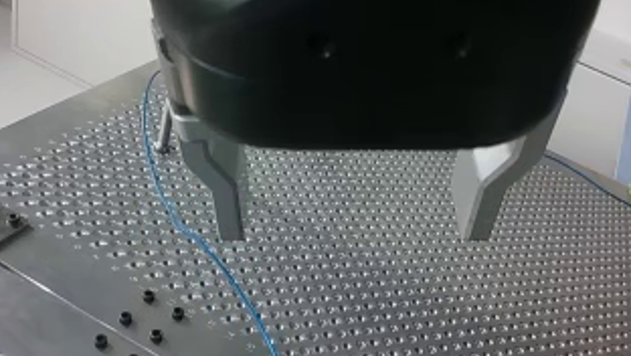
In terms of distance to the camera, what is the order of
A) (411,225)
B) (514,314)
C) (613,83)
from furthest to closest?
(613,83) → (411,225) → (514,314)

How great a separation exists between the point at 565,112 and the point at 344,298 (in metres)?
1.013

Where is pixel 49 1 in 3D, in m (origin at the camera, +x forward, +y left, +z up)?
(1.891, 0.812, 0.540)

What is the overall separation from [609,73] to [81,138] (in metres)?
1.131

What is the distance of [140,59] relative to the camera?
6.071ft

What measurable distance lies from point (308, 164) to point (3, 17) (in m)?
1.881

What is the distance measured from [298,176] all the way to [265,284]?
0.192m

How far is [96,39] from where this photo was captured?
1882 millimetres

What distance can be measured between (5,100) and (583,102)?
5.169 ft

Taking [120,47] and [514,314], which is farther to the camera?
[120,47]

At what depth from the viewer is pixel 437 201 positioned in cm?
79.1

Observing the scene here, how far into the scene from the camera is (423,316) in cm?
60.7

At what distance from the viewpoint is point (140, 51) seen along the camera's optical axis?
1838 mm

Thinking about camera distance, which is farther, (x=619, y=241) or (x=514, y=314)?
(x=619, y=241)

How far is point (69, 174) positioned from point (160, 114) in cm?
16.9

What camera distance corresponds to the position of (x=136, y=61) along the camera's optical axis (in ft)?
6.103

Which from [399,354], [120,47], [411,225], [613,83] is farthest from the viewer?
[120,47]

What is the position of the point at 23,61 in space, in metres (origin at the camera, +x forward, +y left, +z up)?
(2.002, 0.948, 0.377)

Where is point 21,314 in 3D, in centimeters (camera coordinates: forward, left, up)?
(47.3, 22.8, -10.6)

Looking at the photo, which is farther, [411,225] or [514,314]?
[411,225]

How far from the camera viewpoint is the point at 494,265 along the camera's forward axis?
2.336ft

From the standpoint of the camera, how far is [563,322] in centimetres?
66.7

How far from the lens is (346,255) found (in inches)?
25.46
